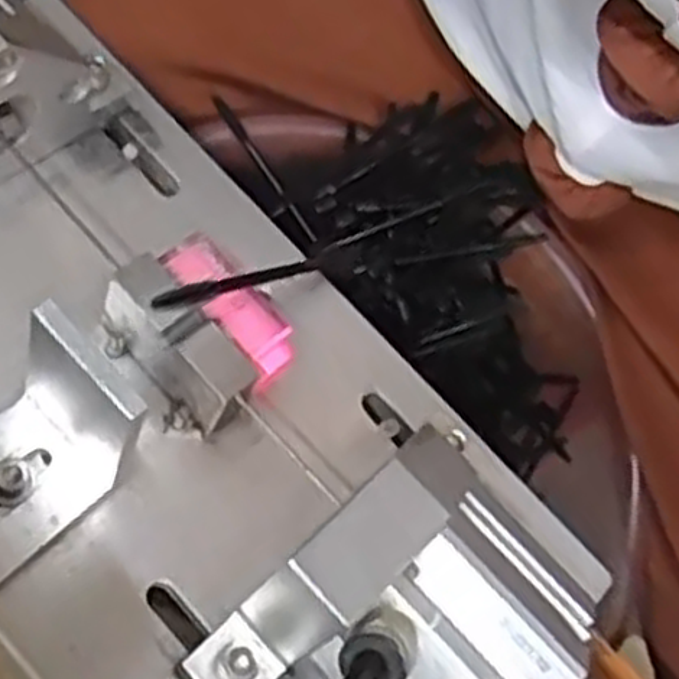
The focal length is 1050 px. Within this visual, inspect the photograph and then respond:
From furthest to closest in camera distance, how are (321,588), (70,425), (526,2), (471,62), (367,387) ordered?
1. (471,62)
2. (526,2)
3. (367,387)
4. (70,425)
5. (321,588)

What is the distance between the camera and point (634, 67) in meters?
0.353

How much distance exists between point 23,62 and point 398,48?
283 millimetres

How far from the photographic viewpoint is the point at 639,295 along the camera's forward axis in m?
0.495

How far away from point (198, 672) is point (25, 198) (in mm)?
156

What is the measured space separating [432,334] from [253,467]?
0.725 feet

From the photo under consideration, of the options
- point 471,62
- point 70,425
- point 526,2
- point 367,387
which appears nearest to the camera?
point 70,425

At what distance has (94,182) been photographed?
340mm

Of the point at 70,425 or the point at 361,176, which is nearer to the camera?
the point at 70,425

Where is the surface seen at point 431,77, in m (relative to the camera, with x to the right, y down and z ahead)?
(0.048, -0.137, 0.545)

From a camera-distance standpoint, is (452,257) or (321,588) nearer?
(321,588)

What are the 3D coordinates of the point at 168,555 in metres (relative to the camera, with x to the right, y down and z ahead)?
(-0.048, 0.061, 0.297)

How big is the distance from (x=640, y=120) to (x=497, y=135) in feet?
0.441

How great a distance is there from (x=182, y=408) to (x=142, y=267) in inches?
1.71

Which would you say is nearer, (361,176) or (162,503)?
(162,503)

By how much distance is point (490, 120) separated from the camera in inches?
21.81

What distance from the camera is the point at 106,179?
342mm

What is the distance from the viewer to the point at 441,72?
546 millimetres

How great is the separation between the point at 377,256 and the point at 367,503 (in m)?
0.288

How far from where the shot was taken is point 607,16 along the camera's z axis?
35.9cm

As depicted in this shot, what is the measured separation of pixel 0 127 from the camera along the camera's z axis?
11.86 inches

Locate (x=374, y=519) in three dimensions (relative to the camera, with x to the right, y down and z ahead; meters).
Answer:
(0.008, 0.041, 0.246)

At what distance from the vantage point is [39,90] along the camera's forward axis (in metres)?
0.302
